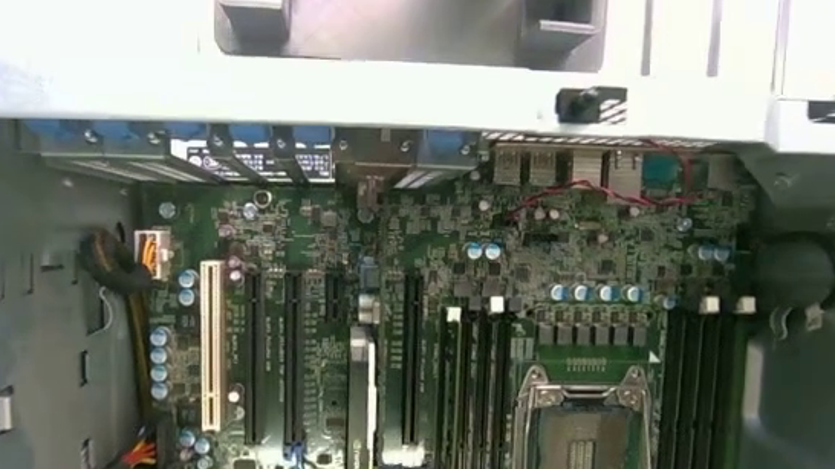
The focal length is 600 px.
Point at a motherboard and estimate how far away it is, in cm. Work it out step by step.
Position in the image: (464, 329)
Endpoints: (151, 355), (672, 338)
Size in pixels = √((672 - 151)² + (355 - 338)²) = 521 px
Physical size ≈ 27.6 cm
Distance = focal length · physical size / size in pixels = 600 · 27.6 / 521 = 31.8 cm
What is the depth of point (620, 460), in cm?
33.0
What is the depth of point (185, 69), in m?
0.153
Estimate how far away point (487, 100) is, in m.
0.160
